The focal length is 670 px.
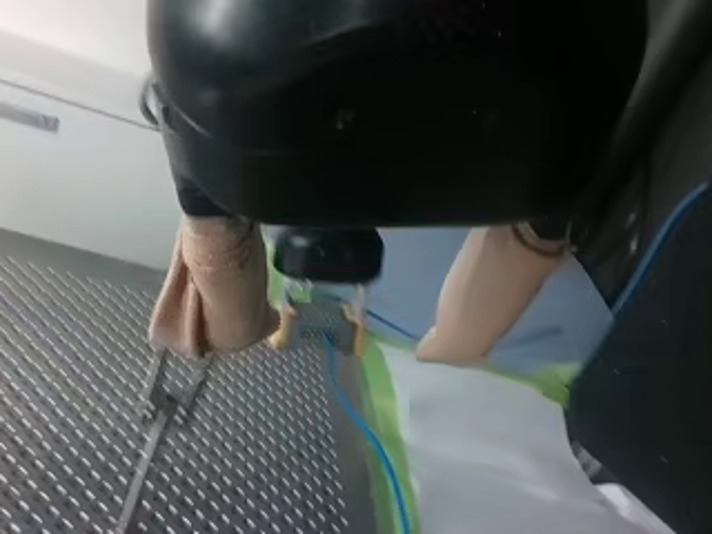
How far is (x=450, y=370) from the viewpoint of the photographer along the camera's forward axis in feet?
2.814

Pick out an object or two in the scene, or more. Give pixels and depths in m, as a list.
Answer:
- connector [323,328]: 0.444 m

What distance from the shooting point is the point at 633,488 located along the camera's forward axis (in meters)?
0.795

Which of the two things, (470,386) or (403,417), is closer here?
(403,417)

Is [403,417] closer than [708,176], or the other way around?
[403,417]

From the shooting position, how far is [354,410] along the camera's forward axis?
692mm

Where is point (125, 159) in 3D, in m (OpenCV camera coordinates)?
(-0.391, -0.183, 1.135)

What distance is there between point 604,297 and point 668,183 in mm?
220

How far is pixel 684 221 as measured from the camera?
80.8 cm

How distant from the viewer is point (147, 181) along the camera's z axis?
3.679 ft

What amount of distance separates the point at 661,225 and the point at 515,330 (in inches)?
13.30

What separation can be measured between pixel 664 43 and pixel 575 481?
2.484 feet

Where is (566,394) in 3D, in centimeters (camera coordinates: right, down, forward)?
(27.8, 17.0, 91.1)

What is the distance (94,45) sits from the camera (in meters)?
1.229

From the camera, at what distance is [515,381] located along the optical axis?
0.909m

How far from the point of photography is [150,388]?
392 millimetres

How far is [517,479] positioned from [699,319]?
26.1 centimetres

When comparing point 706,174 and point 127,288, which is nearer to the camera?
point 127,288
